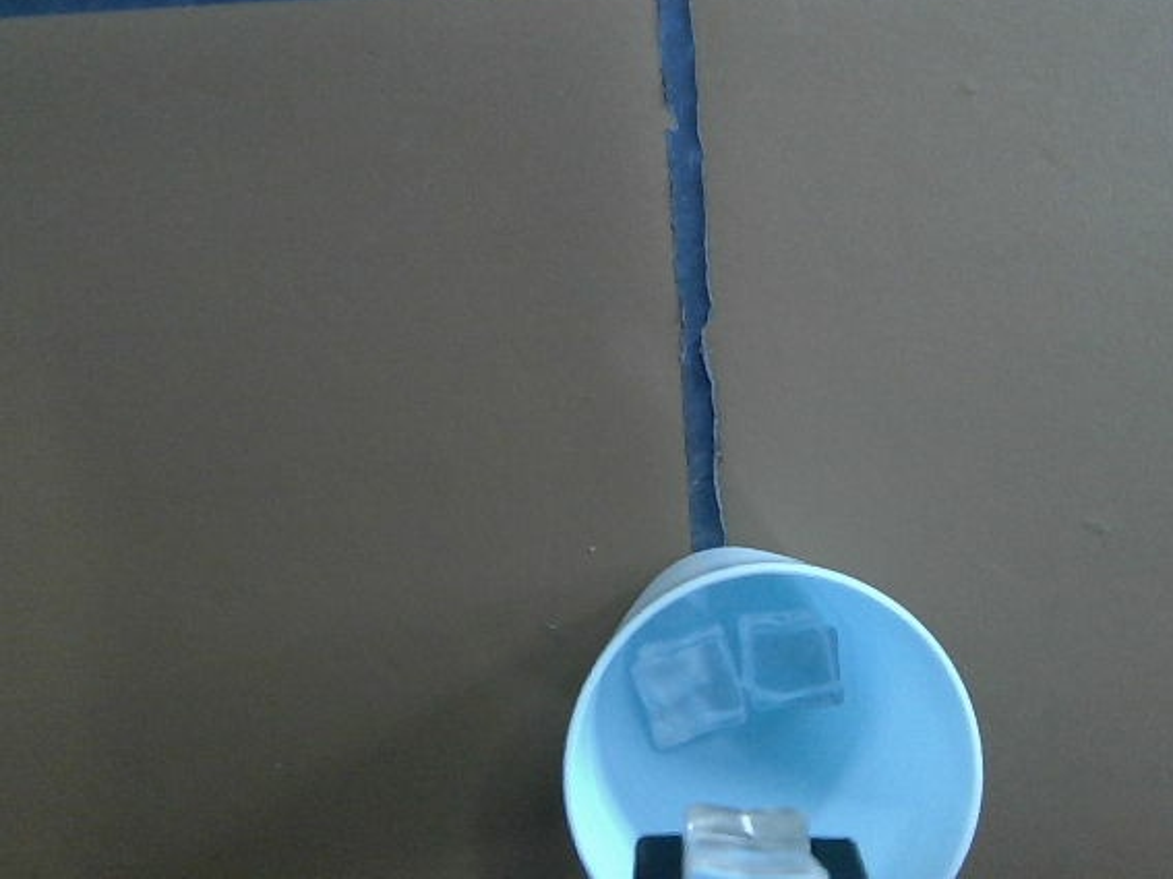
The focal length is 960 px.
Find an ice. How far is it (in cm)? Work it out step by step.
Position in the image: (687, 683)
Opposite edges: (673, 640), (704, 732)
Span in the image = sqrt((704 - 673)^2 + (732 - 640)^2) = 97 px
Physical span ≈ 2.5 cm
Distance = focal length * physical span / span in the image = 960 * 2.5 / 97 = 24.7 cm
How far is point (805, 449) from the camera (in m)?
0.26
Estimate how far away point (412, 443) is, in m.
0.26
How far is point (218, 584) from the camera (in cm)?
25.5
